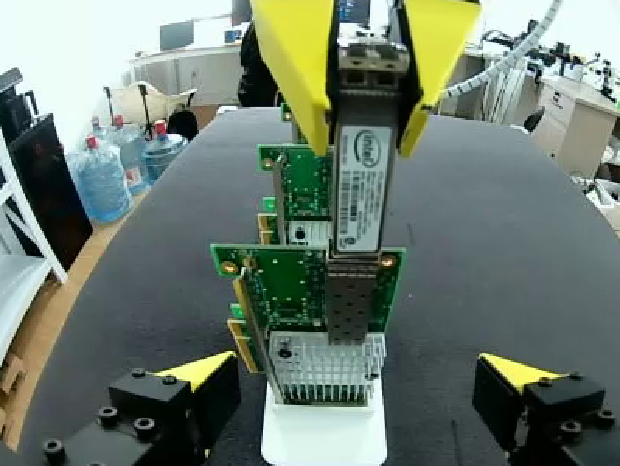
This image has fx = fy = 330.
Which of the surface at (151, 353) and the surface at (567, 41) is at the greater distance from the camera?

the surface at (567, 41)

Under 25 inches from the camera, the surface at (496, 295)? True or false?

true

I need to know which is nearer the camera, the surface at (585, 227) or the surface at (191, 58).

the surface at (585, 227)

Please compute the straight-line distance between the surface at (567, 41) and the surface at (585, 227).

approximately 122.1 inches

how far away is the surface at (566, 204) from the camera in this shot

approximately 15.3 inches

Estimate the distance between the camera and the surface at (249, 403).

approximately 8.1 inches

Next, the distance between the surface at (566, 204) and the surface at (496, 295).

approximately 10.6 inches

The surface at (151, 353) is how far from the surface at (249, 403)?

approximately 3.7 inches

